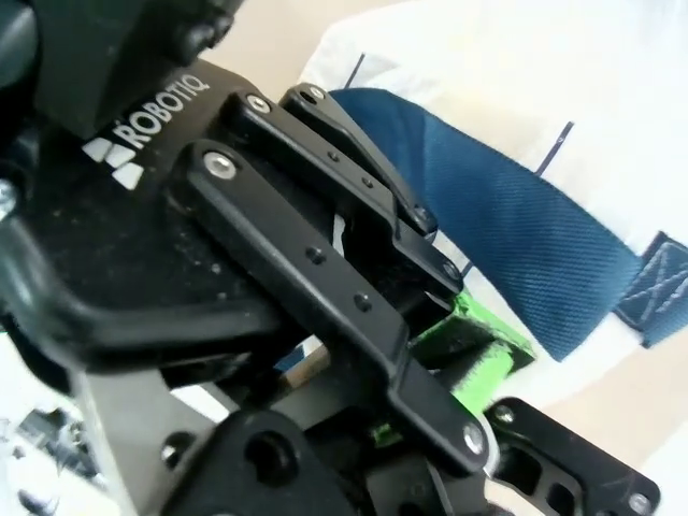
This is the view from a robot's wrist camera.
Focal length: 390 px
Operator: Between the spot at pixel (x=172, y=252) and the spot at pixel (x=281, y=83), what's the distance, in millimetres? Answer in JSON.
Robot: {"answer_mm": 299}
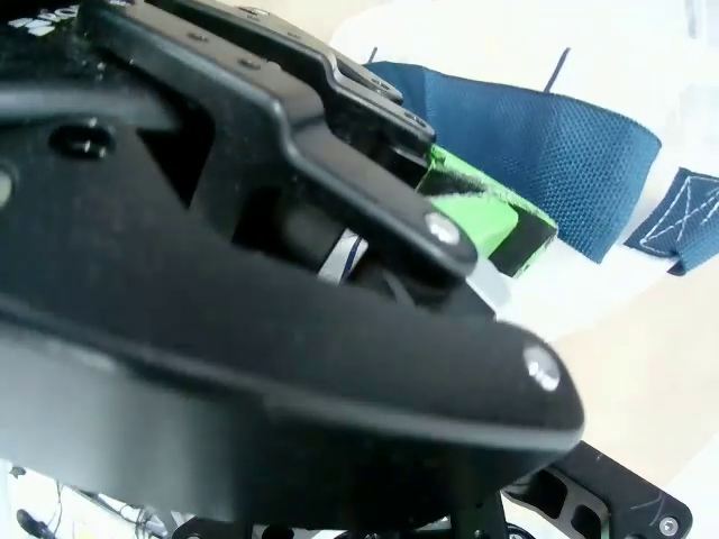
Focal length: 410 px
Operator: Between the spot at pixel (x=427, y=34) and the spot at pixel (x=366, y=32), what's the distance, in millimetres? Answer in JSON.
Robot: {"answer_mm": 51}
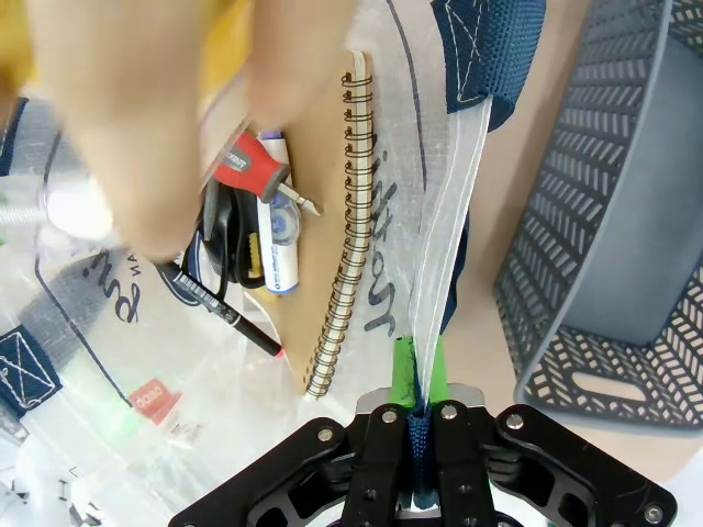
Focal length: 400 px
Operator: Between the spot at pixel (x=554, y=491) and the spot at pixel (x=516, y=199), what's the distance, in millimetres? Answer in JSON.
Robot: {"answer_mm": 251}
